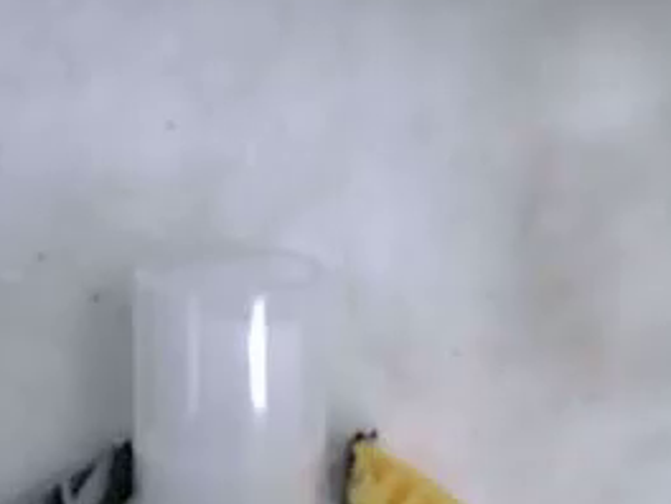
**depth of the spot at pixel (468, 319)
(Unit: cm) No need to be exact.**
Around 13 centimeters.

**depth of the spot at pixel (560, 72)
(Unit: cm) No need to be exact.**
Around 12 centimeters.

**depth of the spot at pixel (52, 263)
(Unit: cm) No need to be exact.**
Around 13 centimeters.

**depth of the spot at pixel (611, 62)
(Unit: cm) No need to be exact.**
Around 12 centimeters.

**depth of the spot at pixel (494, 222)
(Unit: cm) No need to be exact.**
Around 13 centimeters.

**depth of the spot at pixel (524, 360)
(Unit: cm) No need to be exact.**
Around 13 centimeters.

